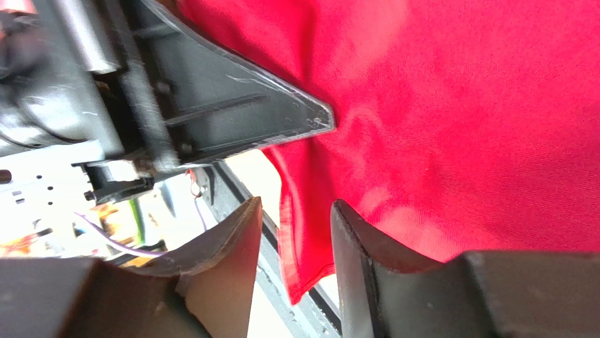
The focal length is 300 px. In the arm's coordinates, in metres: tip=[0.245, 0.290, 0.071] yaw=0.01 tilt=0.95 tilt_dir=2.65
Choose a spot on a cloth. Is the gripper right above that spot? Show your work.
Cloth: at (457, 80)
Spot straight below the gripper: (368, 168)
Offset right in the picture: about 0.041 m
Offset up in the picture: about 0.059 m
Picture right, in the arm's axes = (cos(yaw), sin(yaw)) = (cos(0.01), sin(0.01)) = (1.000, 0.010)
Picture up, in the arm's axes = (-sin(yaw), cos(yaw)) = (-0.010, 1.000)
Move = offset right * picture right + offset up * picture up = 0.041 * (1.000, 0.010) + 0.059 * (-0.010, 1.000) = (0.040, 0.059) m
New position = tip + move = (0.245, 0.290) + (0.040, 0.059) = (0.285, 0.349) m
Length of the move = sqrt(0.040^2 + 0.059^2) = 0.071 m
Lined up (within 0.02 m)? 0.071 >= 0.02, so no
